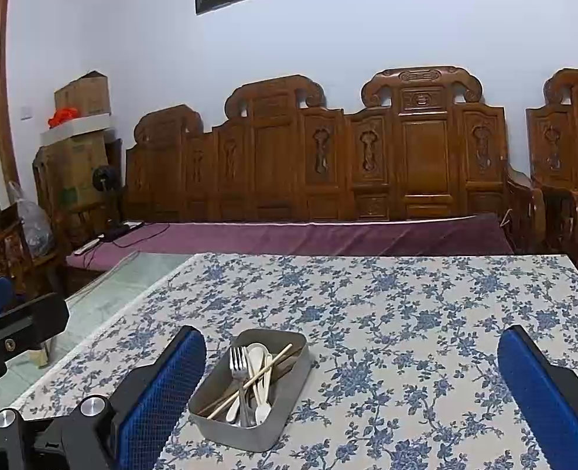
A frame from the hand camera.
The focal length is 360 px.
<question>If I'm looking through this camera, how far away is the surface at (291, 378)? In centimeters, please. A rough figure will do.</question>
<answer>48 centimeters.</answer>
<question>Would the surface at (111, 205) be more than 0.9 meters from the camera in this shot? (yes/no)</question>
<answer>Yes.</answer>
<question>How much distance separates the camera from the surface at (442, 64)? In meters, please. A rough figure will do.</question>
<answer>1.32 meters.</answer>
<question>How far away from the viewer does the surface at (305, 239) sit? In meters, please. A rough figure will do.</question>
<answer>1.41 meters.</answer>
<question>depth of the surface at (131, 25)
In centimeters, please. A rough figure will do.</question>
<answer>187 centimeters.</answer>
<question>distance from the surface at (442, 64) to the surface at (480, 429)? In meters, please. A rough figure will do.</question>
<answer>1.43 meters.</answer>
